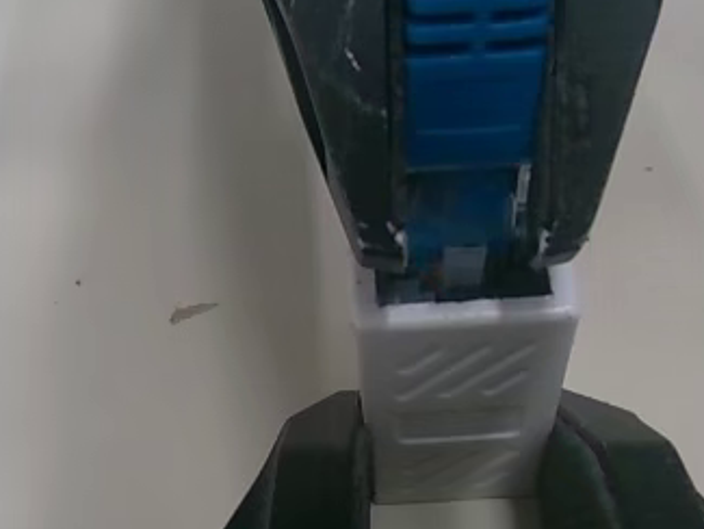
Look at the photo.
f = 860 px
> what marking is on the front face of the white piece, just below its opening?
raised diagonal ridges
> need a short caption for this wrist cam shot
White plastic piece between dark gripper fingers
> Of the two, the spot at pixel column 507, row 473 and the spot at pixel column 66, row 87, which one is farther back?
The spot at pixel column 66, row 87
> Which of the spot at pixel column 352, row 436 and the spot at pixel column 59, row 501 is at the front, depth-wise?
The spot at pixel column 352, row 436
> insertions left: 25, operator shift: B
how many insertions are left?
25 insertions
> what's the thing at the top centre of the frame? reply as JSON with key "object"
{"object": "black plastic part with a blue insert"}
